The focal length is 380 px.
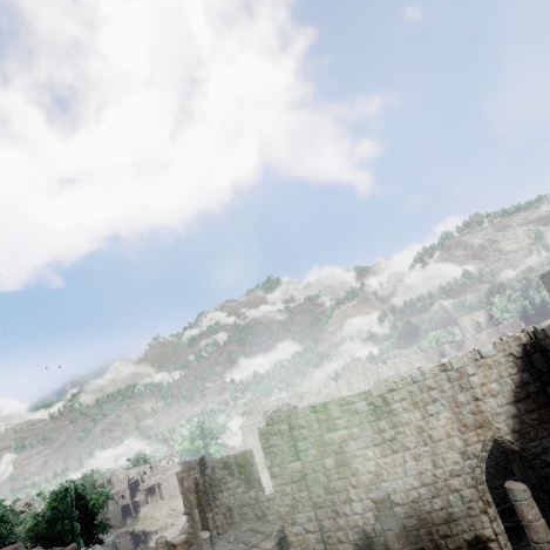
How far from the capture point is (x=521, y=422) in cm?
1259

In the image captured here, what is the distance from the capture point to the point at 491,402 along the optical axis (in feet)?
42.6

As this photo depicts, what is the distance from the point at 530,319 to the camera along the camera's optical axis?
69.2m

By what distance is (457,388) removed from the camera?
13.4m

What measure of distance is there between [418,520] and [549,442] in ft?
16.3

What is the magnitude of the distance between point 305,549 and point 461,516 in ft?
18.2

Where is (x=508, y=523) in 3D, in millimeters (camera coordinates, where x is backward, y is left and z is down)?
(-14409, -9101, 9873)

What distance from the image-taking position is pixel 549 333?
448 inches

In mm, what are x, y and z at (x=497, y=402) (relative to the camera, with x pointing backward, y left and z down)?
(-12928, -7559, 4497)

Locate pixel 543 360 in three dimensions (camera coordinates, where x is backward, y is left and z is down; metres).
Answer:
(-12.66, -8.76, 2.95)

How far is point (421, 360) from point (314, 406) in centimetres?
4938

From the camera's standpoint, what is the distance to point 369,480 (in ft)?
43.6

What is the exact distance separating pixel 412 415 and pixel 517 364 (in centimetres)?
391

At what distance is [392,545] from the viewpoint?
1008 cm

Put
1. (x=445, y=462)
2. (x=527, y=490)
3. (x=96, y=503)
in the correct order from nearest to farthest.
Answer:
(x=527, y=490) → (x=445, y=462) → (x=96, y=503)

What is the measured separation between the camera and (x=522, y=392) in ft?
42.0

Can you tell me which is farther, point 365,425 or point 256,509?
point 256,509

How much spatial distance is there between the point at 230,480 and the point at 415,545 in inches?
578

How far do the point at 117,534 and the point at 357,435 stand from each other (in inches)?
2911

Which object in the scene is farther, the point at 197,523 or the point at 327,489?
the point at 197,523

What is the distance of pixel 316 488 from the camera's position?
13.7 m

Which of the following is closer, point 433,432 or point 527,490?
point 527,490

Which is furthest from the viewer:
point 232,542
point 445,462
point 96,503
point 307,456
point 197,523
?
point 96,503
